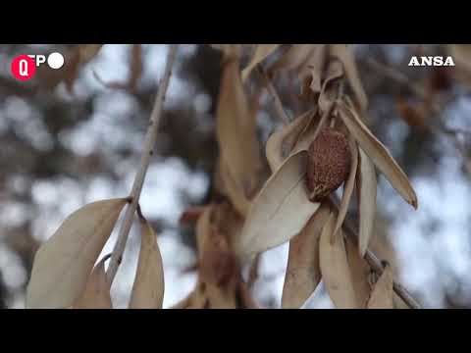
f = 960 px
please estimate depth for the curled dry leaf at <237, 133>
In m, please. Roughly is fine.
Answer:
~0.34m
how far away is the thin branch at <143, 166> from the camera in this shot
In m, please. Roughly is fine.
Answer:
~0.25m
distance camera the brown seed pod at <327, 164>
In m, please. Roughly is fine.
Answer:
~0.23m
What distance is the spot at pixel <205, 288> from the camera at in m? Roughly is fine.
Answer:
~0.31m
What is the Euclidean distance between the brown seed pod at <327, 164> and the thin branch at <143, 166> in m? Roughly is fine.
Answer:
~0.05m
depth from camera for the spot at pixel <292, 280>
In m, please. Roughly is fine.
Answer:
~0.23m
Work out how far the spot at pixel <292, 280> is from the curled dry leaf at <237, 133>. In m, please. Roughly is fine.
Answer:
~0.12m
